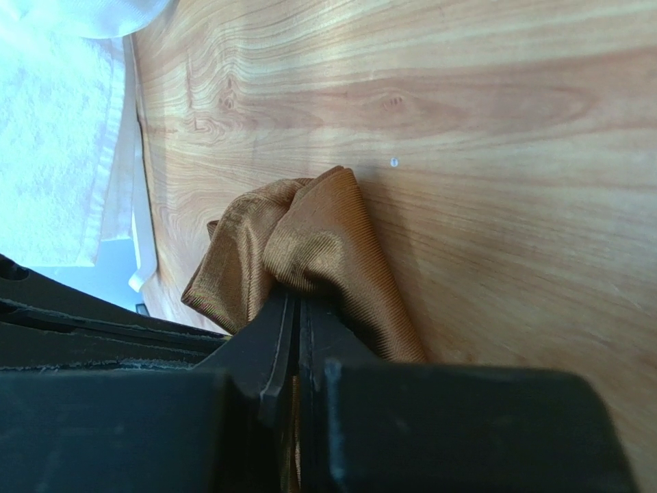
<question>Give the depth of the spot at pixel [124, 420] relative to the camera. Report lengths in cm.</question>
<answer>roughly 3.1 centimetres</answer>
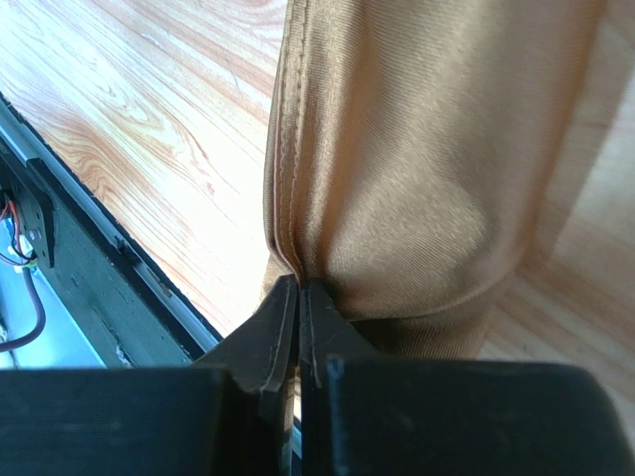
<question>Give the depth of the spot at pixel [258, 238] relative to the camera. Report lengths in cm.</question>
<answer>roughly 17.5 centimetres</answer>
